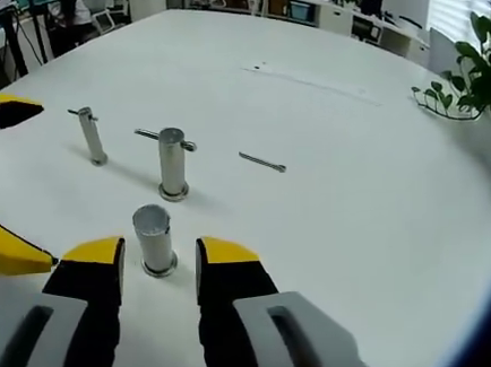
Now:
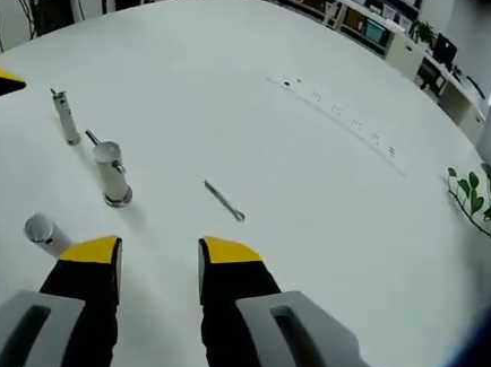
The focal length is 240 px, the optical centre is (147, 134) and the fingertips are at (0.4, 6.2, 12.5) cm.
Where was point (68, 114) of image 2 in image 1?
[94, 131]
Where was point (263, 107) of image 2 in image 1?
[249, 90]
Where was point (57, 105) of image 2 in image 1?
[83, 122]
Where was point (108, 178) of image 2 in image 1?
[168, 171]
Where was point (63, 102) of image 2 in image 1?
[90, 117]
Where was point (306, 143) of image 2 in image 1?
[296, 105]
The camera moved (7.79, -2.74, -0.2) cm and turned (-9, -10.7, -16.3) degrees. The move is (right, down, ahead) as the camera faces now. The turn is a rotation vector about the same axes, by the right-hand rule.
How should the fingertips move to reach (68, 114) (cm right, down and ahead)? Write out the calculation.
Same point in image 1: (94, 131)
Lens distortion: small
Corrected for the turn = (94, 131) rotated by (9, 10.7, 16.3) degrees = (147, 85)
Shift in x = 147 - 68 = 79 px
Pixels from centre = 147 - 147 = 0 px
Depth = (focal length * move right - pixels from centre * move ahead) / shift = (240 * 7.79 - 0 * (-0.2)) / 79 = (1869.6 - 0) / 79 = 1869.6 / 79 = 23.7 cm
Right of the camera ~ -8.1 cm
Down from the camera ~ -2.0 cm
From the fingertips = (right, down, depth) - fingertips = (-8.1, -2.0, 23.7) - (0.4, 6.2, 12.5) = (-8.5, -8.2, 11.2) cm
Would closing now pinch that exact spot? no
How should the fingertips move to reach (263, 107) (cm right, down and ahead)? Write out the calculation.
Same point in image 1: (249, 90)
Lens distortion: large, but it mostly cancels out here
Corrected for the turn = (249, 90) rotated by (9, 10.7, 16.3) degrees = (327, 85)
Shift in x = 327 - 263 = 64 px
Pixels from centre = 327 - 147 = 180 px
Depth = (focal length * move right - pixels from centre * move ahead) / shift = (240 * 7.79 - 180 * (-0.2)) / 64 = (1869.6 - (-36)) / 64 = 1905.6 / 64 = 29.8 cm
Right of the camera ~ 15.7 cm
Down from the camera ~ -3.6 cm
From the fingertips = (right, down, depth) - fingertips = (15.7, -3.6, 29.8) - (0.4, 6.2, 12.5) = (15.3, -9.8, 17.3) cm
Would closing now pinch that exact spot? no
